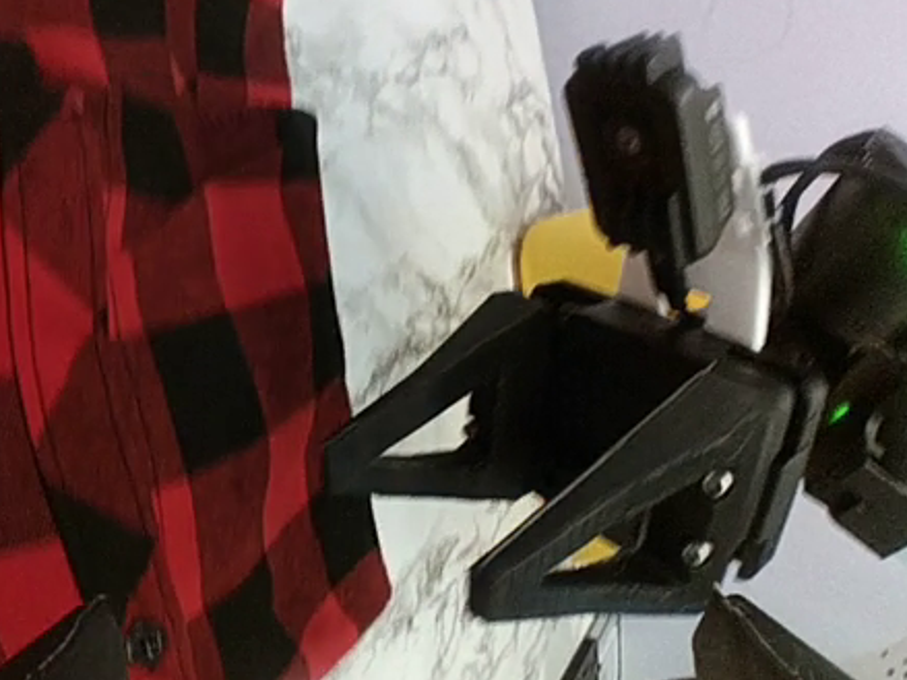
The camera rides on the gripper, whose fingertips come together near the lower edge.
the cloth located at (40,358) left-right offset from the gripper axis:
left 81 mm
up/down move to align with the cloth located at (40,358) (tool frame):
up 15 mm
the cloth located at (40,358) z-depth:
139 mm
